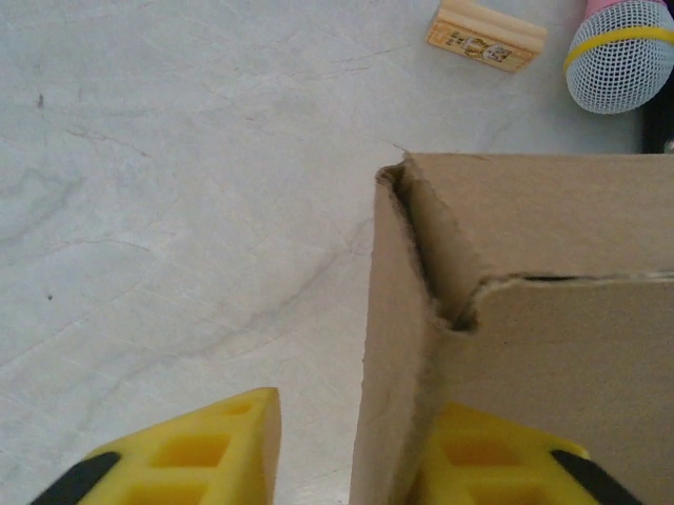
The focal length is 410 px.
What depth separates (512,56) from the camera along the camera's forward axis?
0.760 feet

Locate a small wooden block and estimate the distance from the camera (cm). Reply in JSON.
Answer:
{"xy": [487, 34], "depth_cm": 22.0}

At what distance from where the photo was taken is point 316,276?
248mm

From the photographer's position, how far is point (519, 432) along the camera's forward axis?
0.069 meters

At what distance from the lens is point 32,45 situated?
23.5cm

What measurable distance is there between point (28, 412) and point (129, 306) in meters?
0.087

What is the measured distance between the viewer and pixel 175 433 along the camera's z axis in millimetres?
71

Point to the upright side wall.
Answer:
(395, 347)

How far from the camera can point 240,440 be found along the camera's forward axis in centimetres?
6.9

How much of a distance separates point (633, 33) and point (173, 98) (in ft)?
0.806

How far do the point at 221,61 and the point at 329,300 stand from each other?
15.4 cm

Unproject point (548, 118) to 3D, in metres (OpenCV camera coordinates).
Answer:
(0.133, -0.083, 0.252)

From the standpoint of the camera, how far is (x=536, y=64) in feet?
0.821

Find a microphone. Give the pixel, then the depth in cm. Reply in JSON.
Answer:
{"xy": [621, 58], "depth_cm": 20.8}

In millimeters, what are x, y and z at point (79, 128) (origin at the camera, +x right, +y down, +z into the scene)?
(-146, -73, 238)

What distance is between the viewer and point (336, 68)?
244 millimetres
